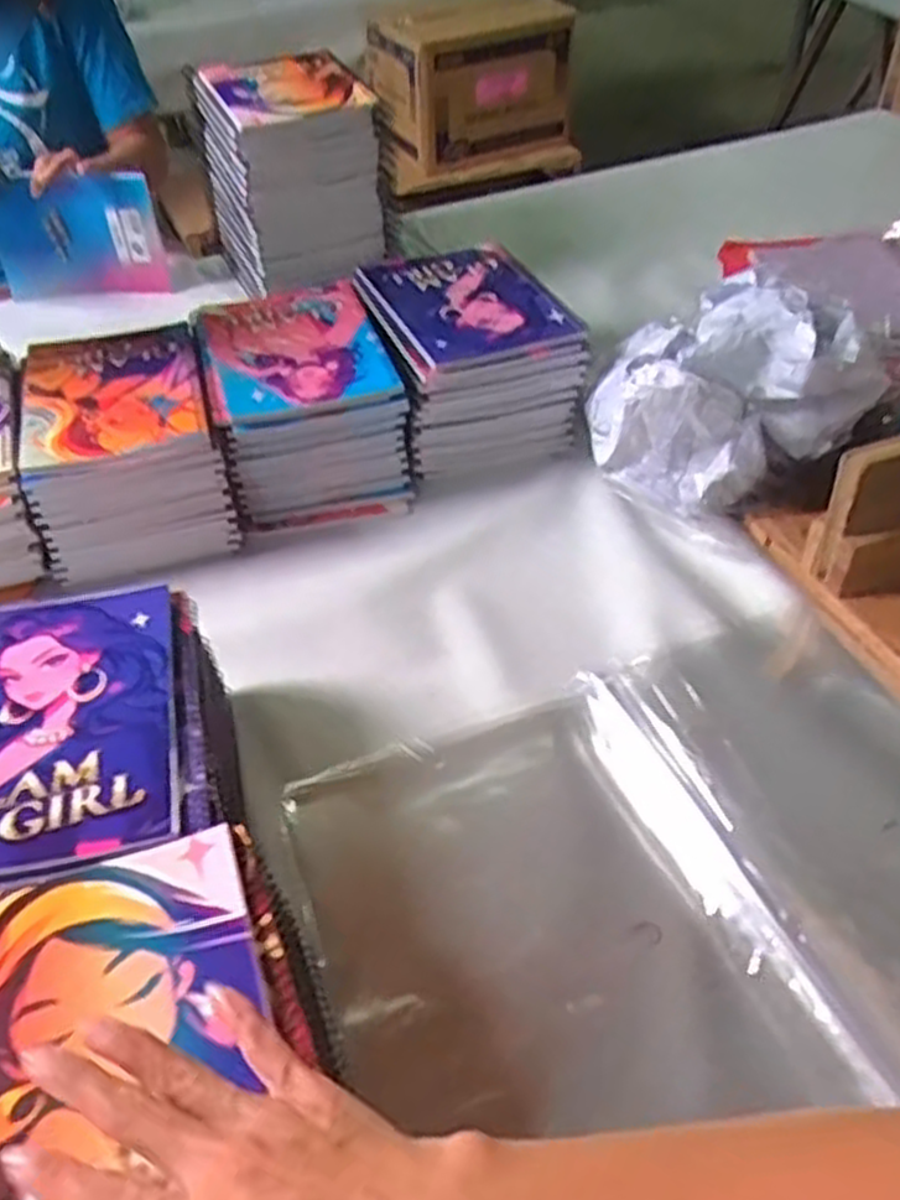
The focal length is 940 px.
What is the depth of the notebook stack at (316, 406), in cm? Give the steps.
Edges: (290, 292), (333, 521)
True size ≈ 21.2 cm
Size in the image = sqrt((333 - 290)^2 + (521 - 292)^2) = 233 px
Depth = focal length * true size / size in the image = 940 * 21.2 / 233 = 85.5 cm
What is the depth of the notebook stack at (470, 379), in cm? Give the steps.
Edges: (452, 252), (520, 467)
True size ≈ 21.7 cm
Size in the image = sqrt((520 - 452)^2 + (467 - 252)^2) = 225 px
Depth = focal length * true size / size in the image = 940 * 21.7 / 225 = 90.7 cm
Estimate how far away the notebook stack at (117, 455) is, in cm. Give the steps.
Edges: (92, 340), (143, 572)
True size ≈ 20.8 cm
Size in the image = sqrt((143 - 92)^2 + (572 - 340)^2) = 238 px
Depth = focal length * true size / size in the image = 940 * 20.8 / 238 = 82.2 cm
